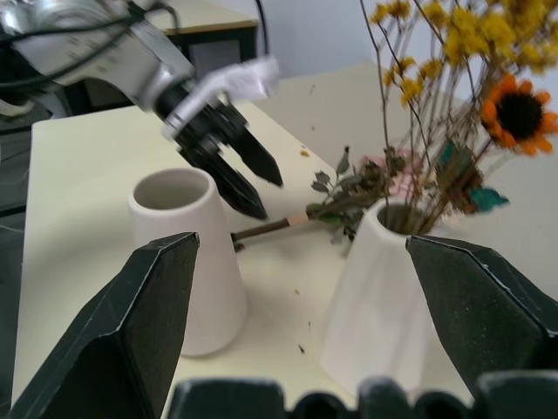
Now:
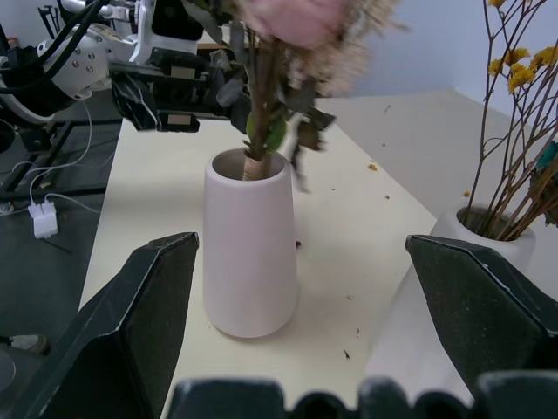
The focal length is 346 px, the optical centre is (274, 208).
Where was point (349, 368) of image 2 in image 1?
[306, 363]
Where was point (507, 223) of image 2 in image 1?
[422, 216]
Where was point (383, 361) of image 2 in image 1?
[334, 352]
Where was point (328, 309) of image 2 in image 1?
[278, 307]
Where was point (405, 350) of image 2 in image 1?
[351, 340]
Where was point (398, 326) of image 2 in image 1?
[341, 319]
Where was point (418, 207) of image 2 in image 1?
hidden
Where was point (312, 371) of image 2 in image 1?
[271, 372]
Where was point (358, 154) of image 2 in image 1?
[289, 142]
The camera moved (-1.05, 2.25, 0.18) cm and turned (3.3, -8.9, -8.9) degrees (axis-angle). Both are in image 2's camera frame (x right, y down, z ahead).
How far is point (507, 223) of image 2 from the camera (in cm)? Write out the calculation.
Same point in image 1: (422, 216)
Lens distortion: small
Corrected for the turn = (422, 216) rotated by (-3.3, 8.9, 8.9) degrees = (486, 267)
Parallax in y = 267 - 223 = 44 px
Pixels from centre = 267 - 208 = 59 px
Depth = (focal length * move down - pixels from centre * move ahead) / parallax = (346 * 2.25 - 59 * 0.18) / 44 = (778.5 - 10.62) / 44 = 767.88 / 44 = 17.5 cm
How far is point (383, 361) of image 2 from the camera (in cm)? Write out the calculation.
Same point in image 1: (334, 352)
Lens distortion: small
Corrected for the turn = (334, 352) rotated by (-3.3, 8.9, 8.9) degrees = (367, 394)
Parallax in y = 394 - 361 = 33 px
Pixels from centre = 394 - 208 = 186 px
Depth = (focal length * move down - pixels from centre * move ahead) / parallax = (346 * 2.25 - 186 * 0.18) / 33 = (778.5 - 33.48) / 33 = 745.02 / 33 = 22.6 cm
